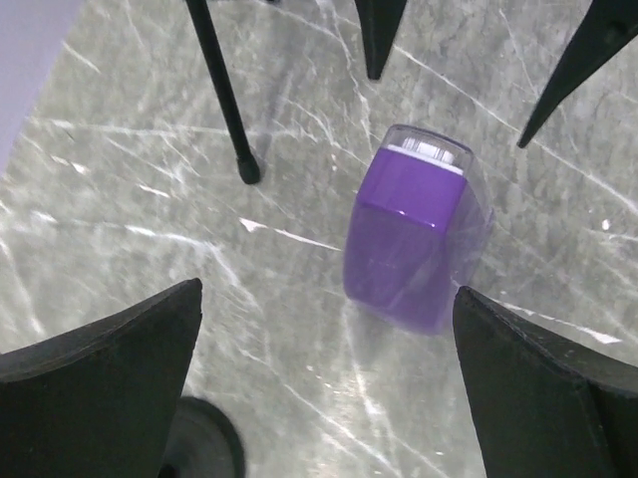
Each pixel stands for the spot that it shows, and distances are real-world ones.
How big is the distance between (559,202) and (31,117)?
20.90 inches

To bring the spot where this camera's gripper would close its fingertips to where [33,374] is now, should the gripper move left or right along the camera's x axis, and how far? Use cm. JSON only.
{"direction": "left", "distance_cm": 4.9}

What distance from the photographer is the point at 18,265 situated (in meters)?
0.441

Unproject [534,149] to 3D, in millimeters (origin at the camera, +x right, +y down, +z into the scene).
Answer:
(181, -75, 350)

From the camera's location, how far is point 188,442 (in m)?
0.350

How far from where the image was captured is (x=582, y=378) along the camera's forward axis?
0.230 feet

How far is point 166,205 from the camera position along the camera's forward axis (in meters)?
0.417

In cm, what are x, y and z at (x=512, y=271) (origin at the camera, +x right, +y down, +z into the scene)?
(15.6, 2.6, 33.5)

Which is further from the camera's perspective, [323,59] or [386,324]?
[323,59]

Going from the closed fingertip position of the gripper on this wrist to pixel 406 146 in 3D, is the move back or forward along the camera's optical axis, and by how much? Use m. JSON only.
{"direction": "forward", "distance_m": 0.021}

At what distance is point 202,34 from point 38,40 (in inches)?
11.01

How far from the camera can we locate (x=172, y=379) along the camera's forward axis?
0.126 m

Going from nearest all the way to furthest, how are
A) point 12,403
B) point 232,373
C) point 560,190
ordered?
point 12,403
point 560,190
point 232,373

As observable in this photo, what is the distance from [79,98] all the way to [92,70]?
0.033 meters

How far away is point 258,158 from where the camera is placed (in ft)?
1.330

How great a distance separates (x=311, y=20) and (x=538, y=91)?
224 mm

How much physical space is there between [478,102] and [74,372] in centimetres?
37.2

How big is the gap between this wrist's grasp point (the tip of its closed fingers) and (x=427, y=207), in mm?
51

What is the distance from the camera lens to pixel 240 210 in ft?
1.309

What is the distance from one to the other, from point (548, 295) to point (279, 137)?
269mm

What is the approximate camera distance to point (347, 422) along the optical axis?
0.341m

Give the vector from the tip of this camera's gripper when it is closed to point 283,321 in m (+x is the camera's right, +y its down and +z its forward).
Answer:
(-0.032, 0.052, 0.220)

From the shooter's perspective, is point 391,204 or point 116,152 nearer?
point 391,204

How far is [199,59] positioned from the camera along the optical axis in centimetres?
44.3

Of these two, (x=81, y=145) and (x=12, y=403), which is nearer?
(x=12, y=403)

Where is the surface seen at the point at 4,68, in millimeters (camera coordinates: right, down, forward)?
(-316, -172, 449)

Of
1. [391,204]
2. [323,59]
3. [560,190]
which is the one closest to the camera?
[391,204]
